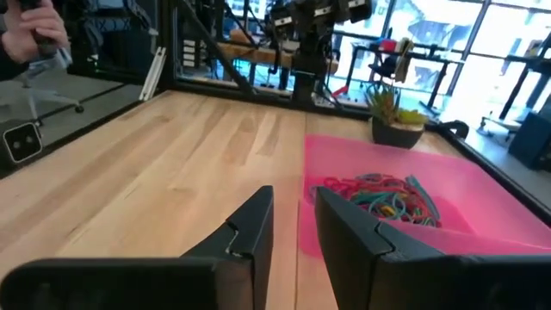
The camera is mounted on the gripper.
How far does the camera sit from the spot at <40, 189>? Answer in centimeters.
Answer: 32.8 centimeters
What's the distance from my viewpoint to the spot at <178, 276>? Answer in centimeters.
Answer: 3.4 centimeters
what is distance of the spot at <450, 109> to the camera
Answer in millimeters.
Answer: 4122 millimeters
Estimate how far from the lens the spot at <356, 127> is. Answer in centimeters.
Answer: 67.4 centimeters
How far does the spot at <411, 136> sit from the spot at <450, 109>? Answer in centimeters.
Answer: 432.4 centimeters
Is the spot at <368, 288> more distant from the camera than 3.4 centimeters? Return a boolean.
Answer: true
